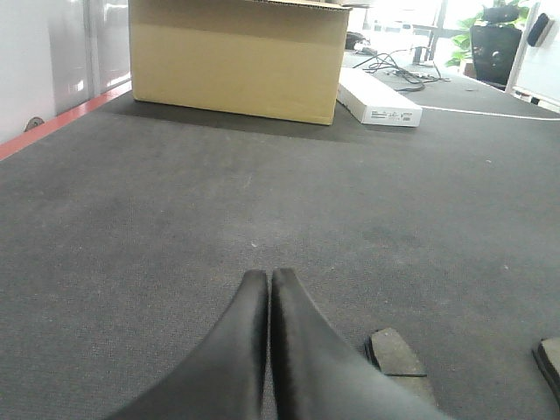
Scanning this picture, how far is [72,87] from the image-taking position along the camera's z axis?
0.931m

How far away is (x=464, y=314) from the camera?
1.305ft

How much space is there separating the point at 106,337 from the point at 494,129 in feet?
3.504

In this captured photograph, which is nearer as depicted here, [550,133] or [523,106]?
[550,133]

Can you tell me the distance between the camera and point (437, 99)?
143.5 cm

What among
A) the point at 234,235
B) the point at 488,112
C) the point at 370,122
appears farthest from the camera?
the point at 488,112

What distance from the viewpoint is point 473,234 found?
54.9 cm

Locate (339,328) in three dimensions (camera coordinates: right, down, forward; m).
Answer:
(0.060, 0.116, 0.364)

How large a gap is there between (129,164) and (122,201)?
0.420 ft

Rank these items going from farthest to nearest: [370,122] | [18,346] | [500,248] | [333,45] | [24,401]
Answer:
[370,122] → [333,45] → [500,248] → [18,346] → [24,401]

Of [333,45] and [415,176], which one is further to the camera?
[333,45]

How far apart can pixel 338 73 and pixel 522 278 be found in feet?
1.889

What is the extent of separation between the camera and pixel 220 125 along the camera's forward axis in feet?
2.917

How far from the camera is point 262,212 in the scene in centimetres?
54.8

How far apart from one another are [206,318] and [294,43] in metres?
0.685

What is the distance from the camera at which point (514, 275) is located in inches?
18.42

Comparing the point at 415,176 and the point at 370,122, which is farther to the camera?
the point at 370,122

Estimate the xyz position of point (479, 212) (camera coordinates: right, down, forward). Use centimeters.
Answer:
(30.0, 3.0, 61.4)

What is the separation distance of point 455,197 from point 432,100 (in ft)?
2.792

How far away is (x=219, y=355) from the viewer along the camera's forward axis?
7.9 cm

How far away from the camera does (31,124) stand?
0.791m

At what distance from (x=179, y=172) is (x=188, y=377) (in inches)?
22.97

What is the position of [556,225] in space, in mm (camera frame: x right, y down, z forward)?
(398, 47, 598)
